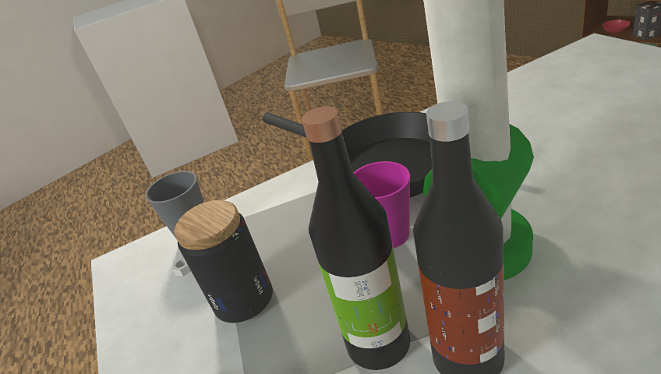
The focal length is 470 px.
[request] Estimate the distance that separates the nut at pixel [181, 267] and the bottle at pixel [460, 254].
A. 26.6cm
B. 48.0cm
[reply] B
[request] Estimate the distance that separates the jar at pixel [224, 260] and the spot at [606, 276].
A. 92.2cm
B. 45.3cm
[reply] B
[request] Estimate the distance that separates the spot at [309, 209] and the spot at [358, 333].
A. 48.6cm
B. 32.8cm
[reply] B
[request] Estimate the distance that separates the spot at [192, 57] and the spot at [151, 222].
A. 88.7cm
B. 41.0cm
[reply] A
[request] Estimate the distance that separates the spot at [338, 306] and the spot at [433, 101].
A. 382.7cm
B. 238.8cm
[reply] B
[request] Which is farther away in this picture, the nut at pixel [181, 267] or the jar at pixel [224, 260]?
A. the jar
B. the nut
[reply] B
